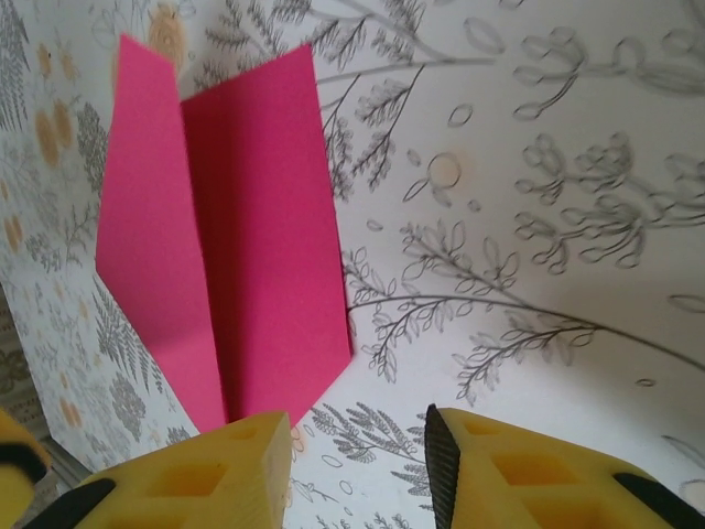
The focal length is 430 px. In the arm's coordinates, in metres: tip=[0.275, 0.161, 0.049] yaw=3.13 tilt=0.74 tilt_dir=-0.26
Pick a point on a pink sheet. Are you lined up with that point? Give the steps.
Pink sheet: pixel (234, 300)
Going straight down, the gripper lands at: (451, 361)
Error right in the picture ≈ -0.097 m
Error up in the picture ≈ -0.002 m
Picture right, in the arm's axes = (cos(yaw), sin(yaw)) = (cos(3.13), sin(3.13)) = (-1.000, 0.012)
Picture up, in the arm's axes = (-sin(yaw), cos(yaw)) = (-0.012, -1.000)
Move = error right · picture right + error up · picture up = -0.097 · (-1.000, 0.012) + (-0.002) · (-0.012, -1.000) = (0.097, 0.001) m
New position = tip + move = (0.275, 0.161) + (0.097, 0.001) = (0.372, 0.162) m
Length of the move = √(0.097² + 0.001²) = 0.097 m
Lined up (within 0.02 m)? 0.097 ≥ 0.02, so no
